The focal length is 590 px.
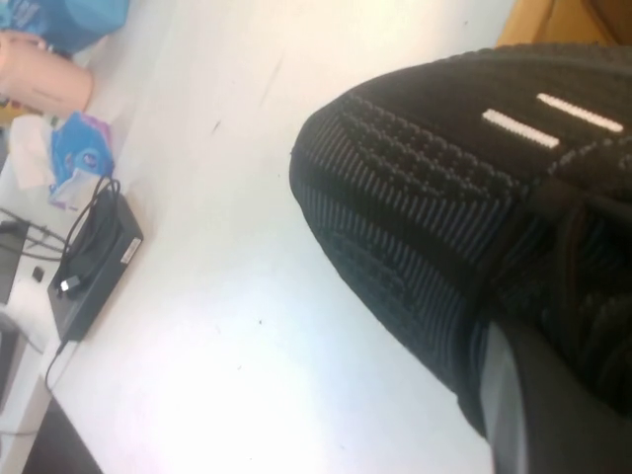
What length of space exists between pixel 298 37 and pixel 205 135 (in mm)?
171

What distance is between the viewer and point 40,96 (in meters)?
1.03

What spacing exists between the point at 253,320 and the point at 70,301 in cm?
34.4

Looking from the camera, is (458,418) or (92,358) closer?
(458,418)

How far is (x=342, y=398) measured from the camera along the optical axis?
47.8 centimetres

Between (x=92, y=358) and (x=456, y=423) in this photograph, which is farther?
(x=92, y=358)

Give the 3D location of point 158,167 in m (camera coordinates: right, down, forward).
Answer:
(-0.201, -0.103, 0.804)

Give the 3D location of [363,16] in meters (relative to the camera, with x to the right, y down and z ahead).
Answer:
(0.056, -0.226, 0.595)

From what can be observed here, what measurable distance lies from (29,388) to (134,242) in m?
0.31

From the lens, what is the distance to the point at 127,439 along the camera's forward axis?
26.50 inches

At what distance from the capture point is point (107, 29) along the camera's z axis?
104.8 cm

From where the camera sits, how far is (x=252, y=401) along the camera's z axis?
55.1 cm

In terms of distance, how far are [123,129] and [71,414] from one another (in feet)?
1.38

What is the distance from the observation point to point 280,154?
625mm

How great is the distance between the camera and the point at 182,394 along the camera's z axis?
627 millimetres

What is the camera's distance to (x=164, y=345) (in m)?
0.68

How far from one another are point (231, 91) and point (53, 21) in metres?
0.49

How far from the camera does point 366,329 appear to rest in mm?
480

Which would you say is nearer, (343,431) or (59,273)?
(343,431)

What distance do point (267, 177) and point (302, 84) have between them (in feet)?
0.35

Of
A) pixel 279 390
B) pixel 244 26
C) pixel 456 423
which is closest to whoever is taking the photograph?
pixel 456 423

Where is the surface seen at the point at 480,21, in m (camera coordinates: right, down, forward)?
(0.141, -0.182, 0.490)

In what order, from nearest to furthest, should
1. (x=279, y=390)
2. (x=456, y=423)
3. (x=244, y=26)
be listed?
(x=456, y=423), (x=279, y=390), (x=244, y=26)
